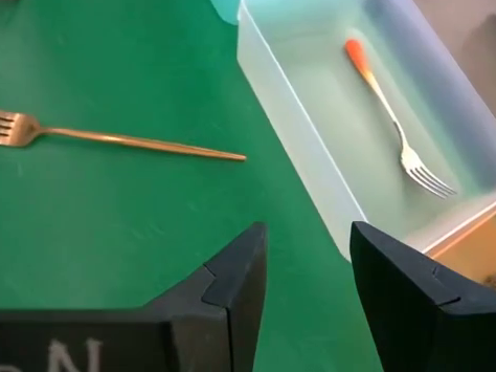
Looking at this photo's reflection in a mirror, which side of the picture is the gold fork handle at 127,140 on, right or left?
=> right
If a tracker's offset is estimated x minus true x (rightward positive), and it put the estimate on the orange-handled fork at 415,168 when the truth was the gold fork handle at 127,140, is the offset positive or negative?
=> positive
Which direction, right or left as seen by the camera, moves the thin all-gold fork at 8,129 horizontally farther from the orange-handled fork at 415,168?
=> left
